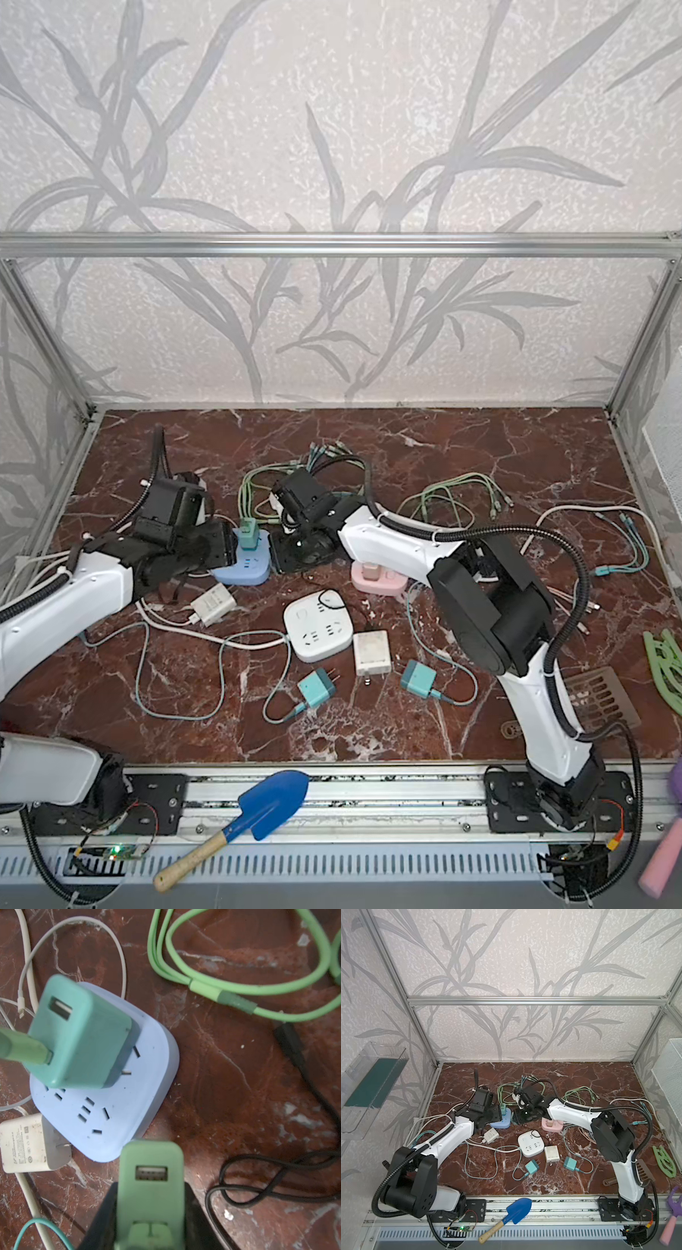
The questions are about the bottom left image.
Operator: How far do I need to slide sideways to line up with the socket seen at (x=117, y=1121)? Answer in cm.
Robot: left 1.7cm
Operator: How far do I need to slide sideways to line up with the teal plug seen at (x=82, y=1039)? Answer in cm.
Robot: left 2.4cm
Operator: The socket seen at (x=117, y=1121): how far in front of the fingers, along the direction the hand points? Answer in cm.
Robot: about 3.5cm
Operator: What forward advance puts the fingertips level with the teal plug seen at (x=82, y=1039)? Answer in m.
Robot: about 0.013m
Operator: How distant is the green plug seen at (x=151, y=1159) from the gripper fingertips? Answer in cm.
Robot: about 2.9cm
